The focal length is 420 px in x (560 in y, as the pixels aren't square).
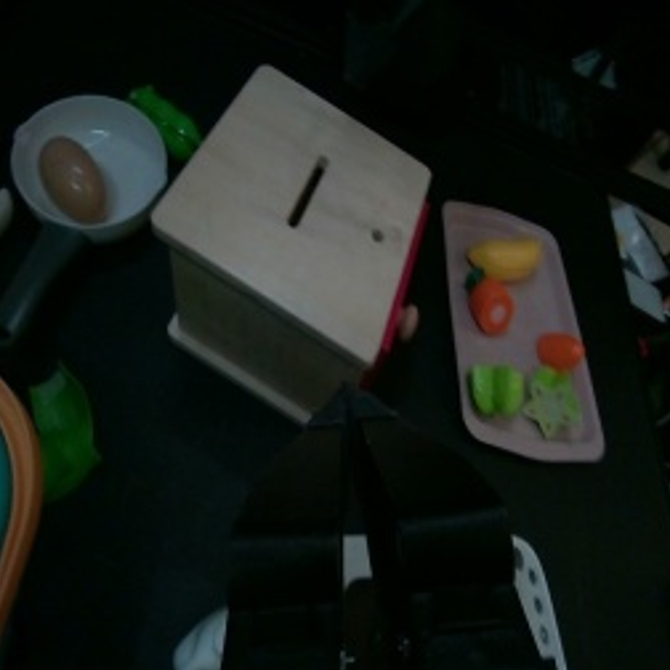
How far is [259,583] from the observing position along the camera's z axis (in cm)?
7.0

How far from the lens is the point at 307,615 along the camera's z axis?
70 millimetres

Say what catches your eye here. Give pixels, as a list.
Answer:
- egg (78, 174)

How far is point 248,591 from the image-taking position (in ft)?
0.23

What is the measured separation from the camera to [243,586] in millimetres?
70

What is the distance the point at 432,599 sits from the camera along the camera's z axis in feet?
0.23
